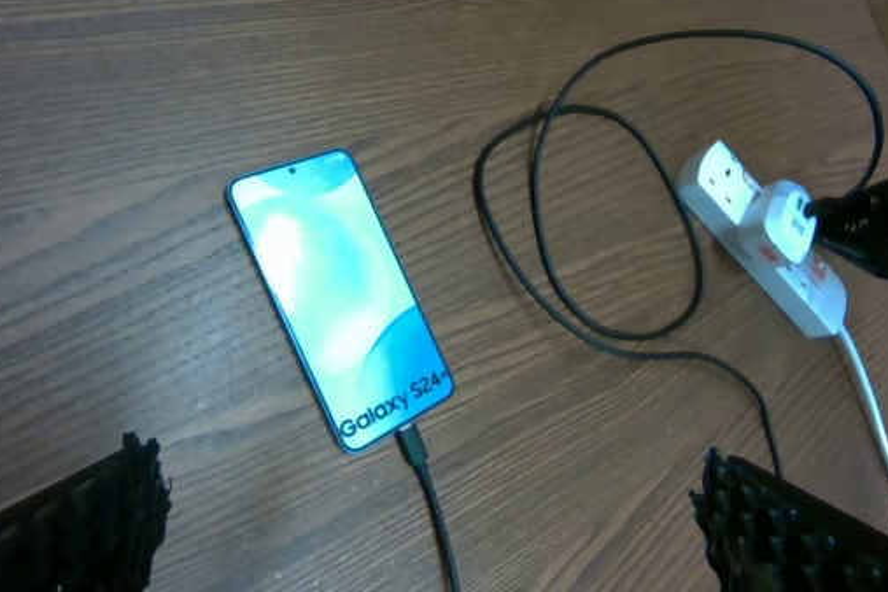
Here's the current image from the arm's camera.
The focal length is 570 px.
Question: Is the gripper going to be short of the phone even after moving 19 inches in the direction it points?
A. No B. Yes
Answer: A

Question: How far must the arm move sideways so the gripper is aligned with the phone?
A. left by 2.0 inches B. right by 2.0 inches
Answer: A

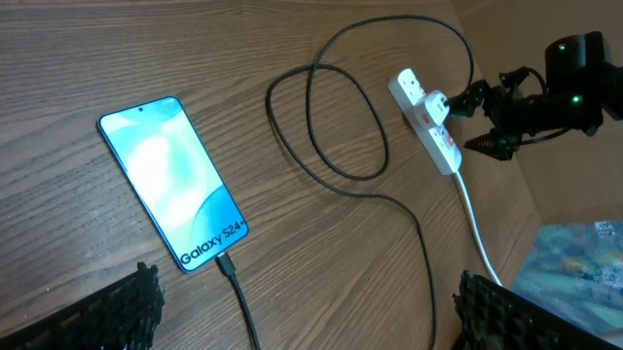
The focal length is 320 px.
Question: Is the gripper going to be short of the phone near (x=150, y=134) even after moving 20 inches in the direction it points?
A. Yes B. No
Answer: B

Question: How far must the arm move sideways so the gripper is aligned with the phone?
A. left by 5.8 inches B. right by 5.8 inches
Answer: A

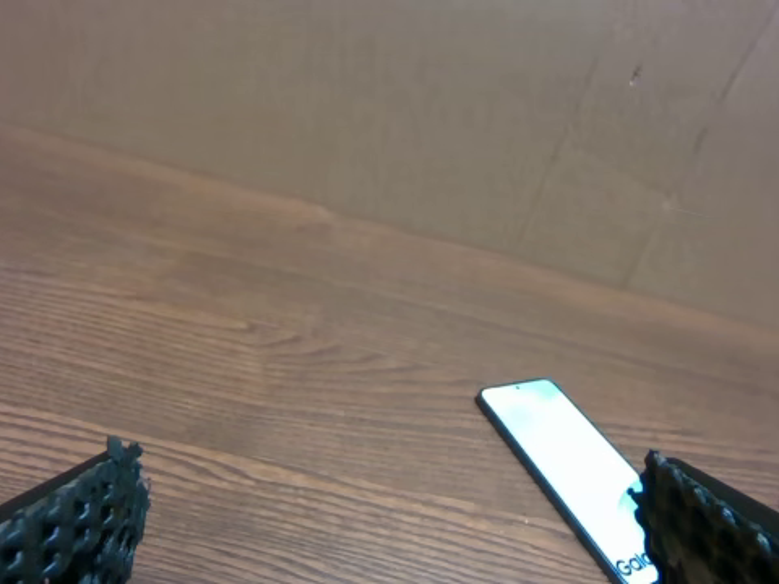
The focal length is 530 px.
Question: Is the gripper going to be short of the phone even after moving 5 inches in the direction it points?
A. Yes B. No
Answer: A

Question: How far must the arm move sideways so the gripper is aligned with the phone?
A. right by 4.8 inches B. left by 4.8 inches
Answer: A

